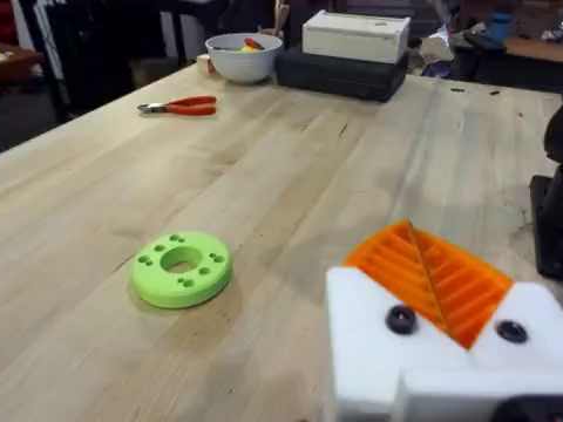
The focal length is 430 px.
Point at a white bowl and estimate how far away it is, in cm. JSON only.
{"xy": [245, 68], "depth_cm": 82.1}
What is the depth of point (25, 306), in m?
0.372
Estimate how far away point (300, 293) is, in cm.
39.1
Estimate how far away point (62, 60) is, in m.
2.468
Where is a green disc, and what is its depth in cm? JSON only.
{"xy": [183, 263], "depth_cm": 41.4}
